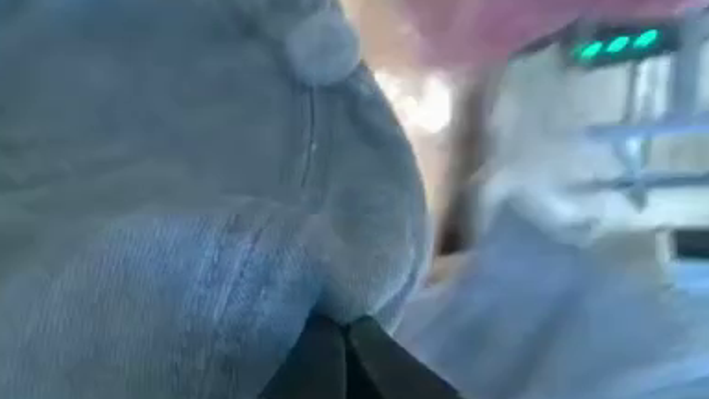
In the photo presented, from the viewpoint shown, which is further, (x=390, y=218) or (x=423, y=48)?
(x=423, y=48)

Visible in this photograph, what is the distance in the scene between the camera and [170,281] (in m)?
0.118

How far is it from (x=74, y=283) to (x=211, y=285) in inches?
1.20

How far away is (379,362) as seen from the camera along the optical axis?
8.2cm

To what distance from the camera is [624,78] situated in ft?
10.985

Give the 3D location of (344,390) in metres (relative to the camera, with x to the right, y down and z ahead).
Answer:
(-0.001, 0.025, 0.076)

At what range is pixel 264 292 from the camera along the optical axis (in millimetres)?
114

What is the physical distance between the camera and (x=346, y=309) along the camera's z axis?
11.3 cm

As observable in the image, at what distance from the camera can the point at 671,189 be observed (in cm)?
357.5

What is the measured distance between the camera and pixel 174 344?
0.116 meters

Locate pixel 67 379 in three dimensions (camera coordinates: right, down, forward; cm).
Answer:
(-6.0, 3.7, 11.5)

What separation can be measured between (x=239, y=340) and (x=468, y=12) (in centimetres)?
34.2

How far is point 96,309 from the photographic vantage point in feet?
0.387

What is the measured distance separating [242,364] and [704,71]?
3522 mm

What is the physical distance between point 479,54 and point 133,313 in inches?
14.32

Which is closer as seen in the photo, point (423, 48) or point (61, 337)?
point (61, 337)

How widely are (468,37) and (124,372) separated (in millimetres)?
357

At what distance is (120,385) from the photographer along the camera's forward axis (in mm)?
115

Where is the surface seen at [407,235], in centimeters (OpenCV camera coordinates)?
(1.1, 0.8, 12.9)
